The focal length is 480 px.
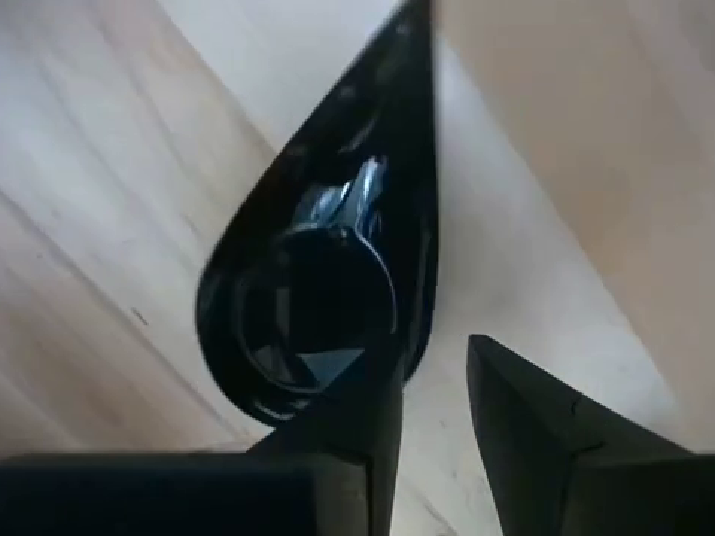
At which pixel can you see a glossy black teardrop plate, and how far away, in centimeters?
(322, 298), 11.5 centimeters

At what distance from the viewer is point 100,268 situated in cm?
11.6

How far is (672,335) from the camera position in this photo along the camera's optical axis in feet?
0.381

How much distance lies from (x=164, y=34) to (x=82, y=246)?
0.167 ft

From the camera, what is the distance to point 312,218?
11.0 centimetres

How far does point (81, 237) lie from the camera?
114mm

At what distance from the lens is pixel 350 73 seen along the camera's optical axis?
10.3 cm

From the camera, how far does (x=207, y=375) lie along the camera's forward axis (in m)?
0.122

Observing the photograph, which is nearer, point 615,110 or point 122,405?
point 615,110

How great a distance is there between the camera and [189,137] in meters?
0.108

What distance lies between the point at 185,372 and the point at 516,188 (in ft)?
0.300

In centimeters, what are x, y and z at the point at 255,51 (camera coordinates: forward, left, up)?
(10.3, 2.1, 4.6)

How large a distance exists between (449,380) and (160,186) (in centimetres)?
8.3

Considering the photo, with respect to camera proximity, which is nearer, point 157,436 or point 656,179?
point 656,179

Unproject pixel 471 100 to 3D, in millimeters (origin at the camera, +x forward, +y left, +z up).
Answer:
(104, -25, 37)

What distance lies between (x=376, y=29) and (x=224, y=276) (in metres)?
0.064

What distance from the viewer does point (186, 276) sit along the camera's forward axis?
116mm
